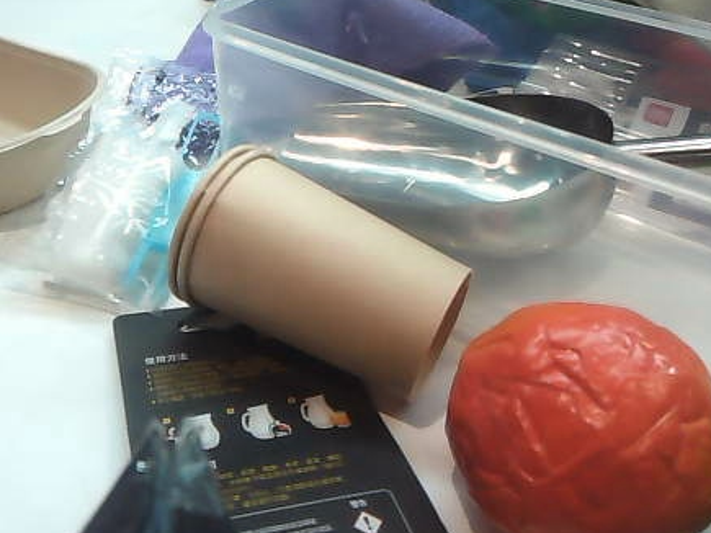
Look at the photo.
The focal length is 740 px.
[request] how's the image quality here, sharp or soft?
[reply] A bit soft and grainy
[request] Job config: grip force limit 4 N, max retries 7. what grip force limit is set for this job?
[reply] The grip force limit is 4 N.
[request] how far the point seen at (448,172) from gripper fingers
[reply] 21.1 centimeters.
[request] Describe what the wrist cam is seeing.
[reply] A white surface holds a brown paper cup on its side, a wrinkled red-orange round object, a black printed card, a clear plastic bin, a shiny metal item with a black part and some clear plastic packaging.
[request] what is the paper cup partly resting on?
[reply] It's partly resting on the black printed card.
